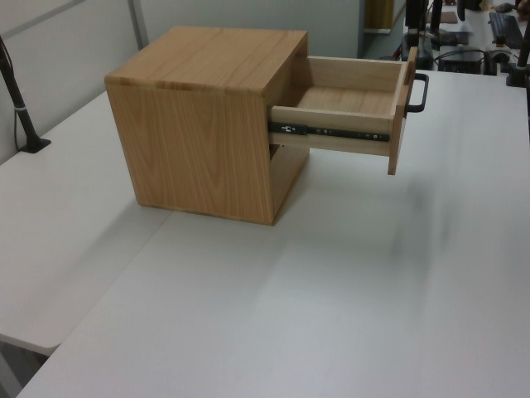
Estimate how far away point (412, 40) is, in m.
1.008
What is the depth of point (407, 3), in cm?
95.8
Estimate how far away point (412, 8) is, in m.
0.959
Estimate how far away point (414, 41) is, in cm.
100.6
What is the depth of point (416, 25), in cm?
97.0
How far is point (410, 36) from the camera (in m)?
1.003
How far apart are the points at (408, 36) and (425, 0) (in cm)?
7.2
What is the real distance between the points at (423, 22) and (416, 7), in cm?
13.0
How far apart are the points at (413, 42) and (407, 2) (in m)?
0.083
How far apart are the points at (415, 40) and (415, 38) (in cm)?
0.3
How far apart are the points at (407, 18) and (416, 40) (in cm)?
5.3
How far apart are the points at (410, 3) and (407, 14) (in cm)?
2.0
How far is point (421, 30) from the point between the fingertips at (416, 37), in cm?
4.4
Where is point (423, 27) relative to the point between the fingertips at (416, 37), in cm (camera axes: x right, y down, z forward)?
2.3, -2.9, 2.5
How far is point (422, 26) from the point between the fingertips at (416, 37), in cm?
4.5
